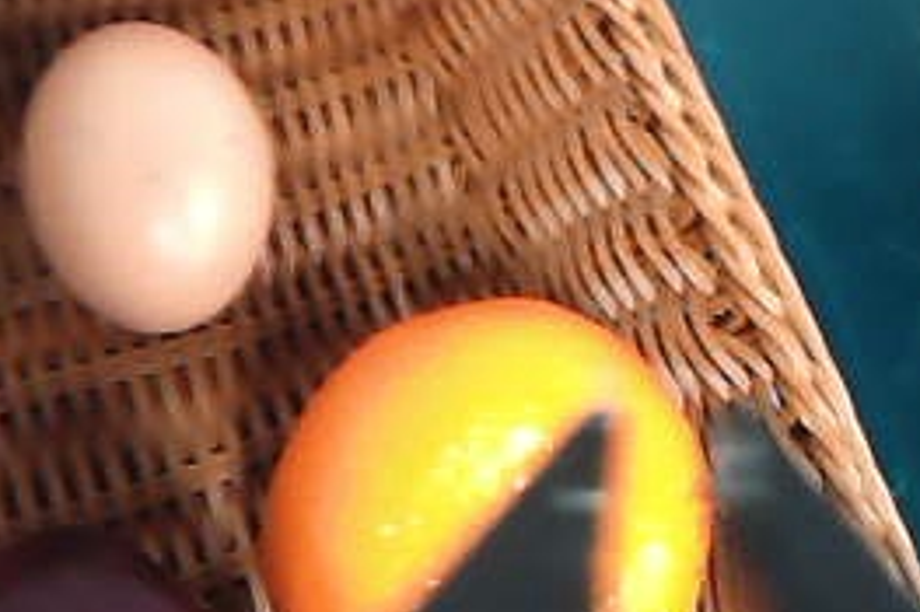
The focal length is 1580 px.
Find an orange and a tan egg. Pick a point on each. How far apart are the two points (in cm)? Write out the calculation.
Orange: at (446, 410), depth: about 26.7 cm
Tan egg: at (141, 131), depth: about 28.7 cm
Offset in the image plane: about 7.4 cm
Depth offset = 28.7 - 26.7 = 2.0 cm
Total distance = sqrt(offset in the image plane^2 + depth offset^2) = sqrt(7.4^2 + 2.0^2) = 7.7 cm
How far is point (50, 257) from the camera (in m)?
0.289
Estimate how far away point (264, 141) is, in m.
0.304
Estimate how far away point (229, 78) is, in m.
0.302
